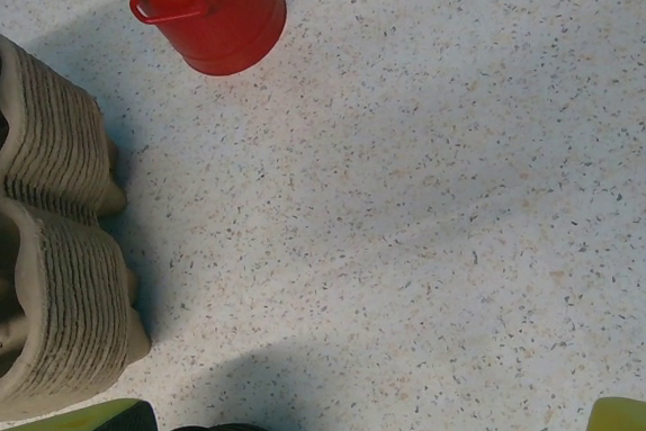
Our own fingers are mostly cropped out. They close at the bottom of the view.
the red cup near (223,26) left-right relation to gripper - left
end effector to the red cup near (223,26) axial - 25.4 centimeters
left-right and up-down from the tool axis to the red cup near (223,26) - left: 9.3 centimeters, up: 8.1 centimeters
